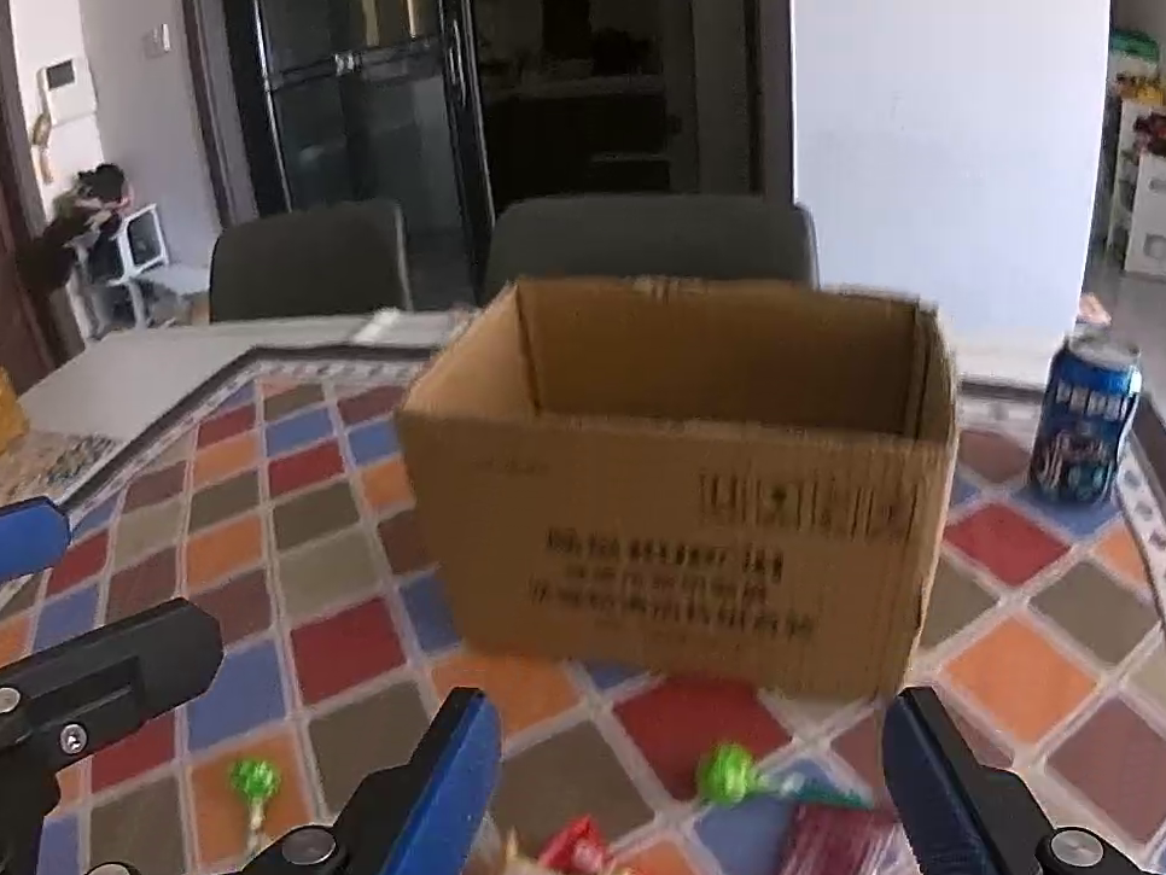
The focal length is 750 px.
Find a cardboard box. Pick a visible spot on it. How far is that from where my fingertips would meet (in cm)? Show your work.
Where the fingertips would meet: pixel (697, 703), depth ≈ 12.9 cm
Cardboard box: pixel (657, 476), depth ≈ 28.4 cm
Forward = object depth − fingertip depth = 28.4 − 12.9 = 15.5 cm
Right of the fingertips ≈ -1.4 cm
Down from the fingertips ≈ -4.5 cm
Distance = √(forward² + right² + down²) = √(15.5² + (-1.4)² + (-4.5)²) = 16.2 cm
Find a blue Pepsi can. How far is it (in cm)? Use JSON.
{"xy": [1092, 389], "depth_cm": 40.5}
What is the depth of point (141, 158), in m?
1.577
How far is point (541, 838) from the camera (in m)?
0.295
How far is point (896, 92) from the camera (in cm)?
119.2
